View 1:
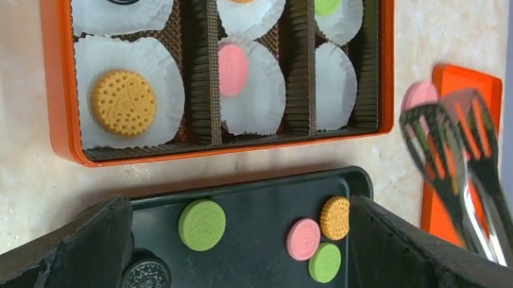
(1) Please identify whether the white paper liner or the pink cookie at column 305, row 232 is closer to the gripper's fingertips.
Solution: white paper liner
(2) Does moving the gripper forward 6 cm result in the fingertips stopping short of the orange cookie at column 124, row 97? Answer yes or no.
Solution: yes
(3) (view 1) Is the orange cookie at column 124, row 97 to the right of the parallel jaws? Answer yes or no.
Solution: no
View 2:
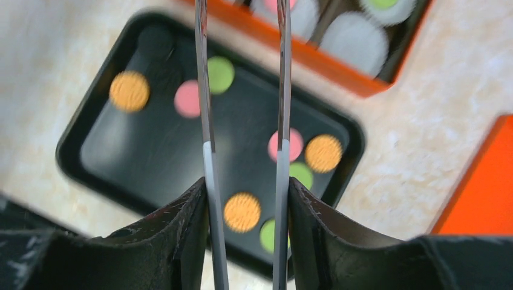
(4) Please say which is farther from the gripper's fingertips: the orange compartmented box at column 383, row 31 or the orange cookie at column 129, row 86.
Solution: orange compartmented box
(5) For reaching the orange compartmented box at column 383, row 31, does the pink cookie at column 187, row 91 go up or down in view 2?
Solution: up
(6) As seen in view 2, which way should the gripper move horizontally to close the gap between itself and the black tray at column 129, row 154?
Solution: left
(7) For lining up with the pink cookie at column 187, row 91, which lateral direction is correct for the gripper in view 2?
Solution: left
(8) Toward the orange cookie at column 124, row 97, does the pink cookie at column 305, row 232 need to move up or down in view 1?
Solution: up
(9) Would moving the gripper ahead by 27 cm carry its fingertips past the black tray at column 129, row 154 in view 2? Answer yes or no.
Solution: yes
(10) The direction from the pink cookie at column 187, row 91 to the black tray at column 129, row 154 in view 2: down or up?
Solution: down
